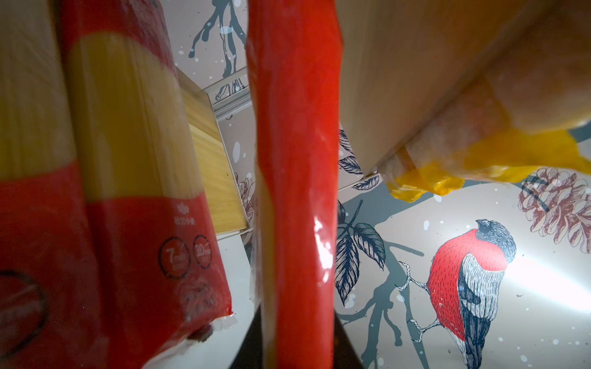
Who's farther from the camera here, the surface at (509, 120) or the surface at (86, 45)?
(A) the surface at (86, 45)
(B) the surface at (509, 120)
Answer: A
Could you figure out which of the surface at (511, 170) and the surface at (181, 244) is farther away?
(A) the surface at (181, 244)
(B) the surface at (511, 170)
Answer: A
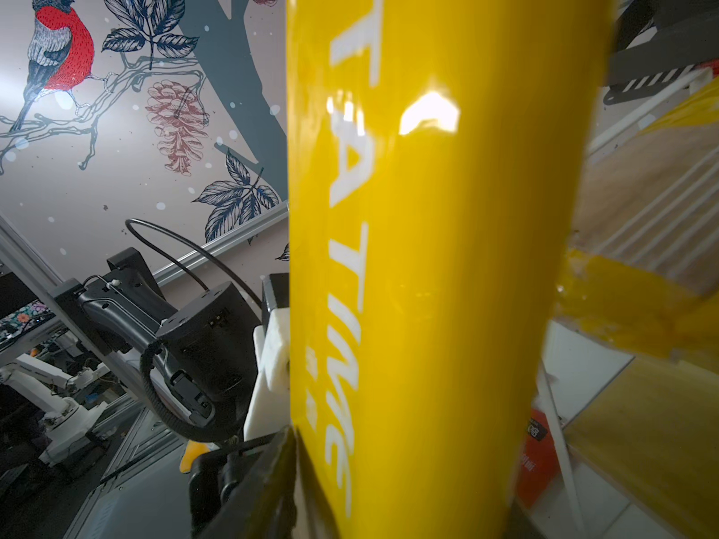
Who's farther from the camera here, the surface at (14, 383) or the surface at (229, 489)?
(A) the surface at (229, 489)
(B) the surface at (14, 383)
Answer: B
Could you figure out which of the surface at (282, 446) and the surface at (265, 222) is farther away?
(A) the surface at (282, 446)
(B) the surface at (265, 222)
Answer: B
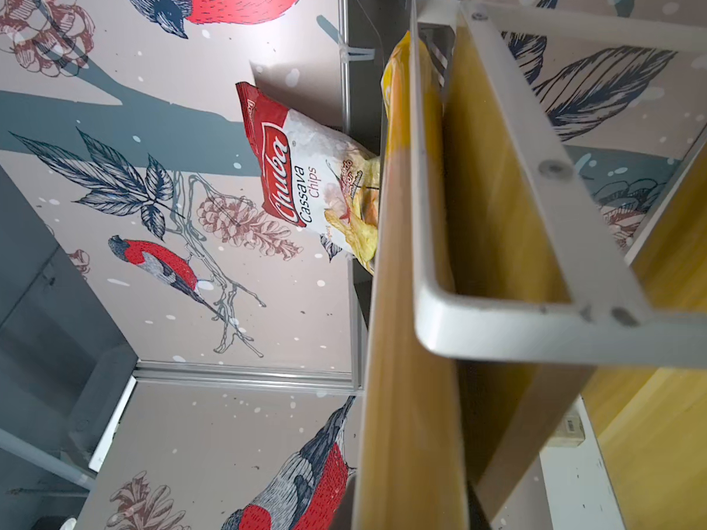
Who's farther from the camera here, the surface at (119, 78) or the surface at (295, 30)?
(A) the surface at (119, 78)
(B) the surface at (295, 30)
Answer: A
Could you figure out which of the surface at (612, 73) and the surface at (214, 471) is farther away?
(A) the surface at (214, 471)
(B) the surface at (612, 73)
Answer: A
